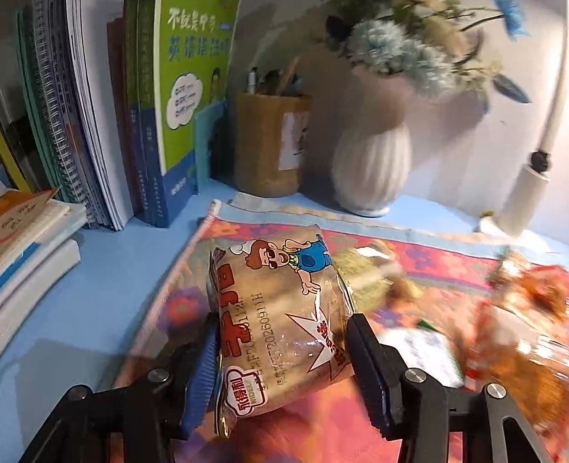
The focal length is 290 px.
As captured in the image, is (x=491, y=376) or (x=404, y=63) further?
(x=404, y=63)

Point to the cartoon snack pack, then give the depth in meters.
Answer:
(280,313), 0.108 meters

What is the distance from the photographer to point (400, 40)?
200 mm

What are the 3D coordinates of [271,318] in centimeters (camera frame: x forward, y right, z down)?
(10.6, -0.5, 3.3)

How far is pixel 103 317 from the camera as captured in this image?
17.9cm

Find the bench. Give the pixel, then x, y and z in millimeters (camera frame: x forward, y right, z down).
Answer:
[103, 290], at (200, -151, 47)

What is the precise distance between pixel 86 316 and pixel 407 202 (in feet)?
1.32

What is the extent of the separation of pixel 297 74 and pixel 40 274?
36.0 centimetres

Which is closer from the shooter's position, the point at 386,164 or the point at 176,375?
the point at 176,375

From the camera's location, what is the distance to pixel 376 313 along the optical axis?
198mm

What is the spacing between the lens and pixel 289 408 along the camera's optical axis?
13.4cm

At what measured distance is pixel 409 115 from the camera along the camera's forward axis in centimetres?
33.5

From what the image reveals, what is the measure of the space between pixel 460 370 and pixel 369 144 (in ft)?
0.75

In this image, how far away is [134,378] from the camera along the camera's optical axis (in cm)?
13.0

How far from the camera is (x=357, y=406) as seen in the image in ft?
0.45

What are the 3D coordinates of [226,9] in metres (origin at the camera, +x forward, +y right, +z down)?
(0.254, -0.067, -0.263)

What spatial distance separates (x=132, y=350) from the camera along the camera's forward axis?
5.71 inches

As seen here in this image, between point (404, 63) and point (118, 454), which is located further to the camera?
point (404, 63)

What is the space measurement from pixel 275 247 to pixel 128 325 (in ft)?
0.45

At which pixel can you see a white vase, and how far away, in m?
(372, 169), 0.287 m
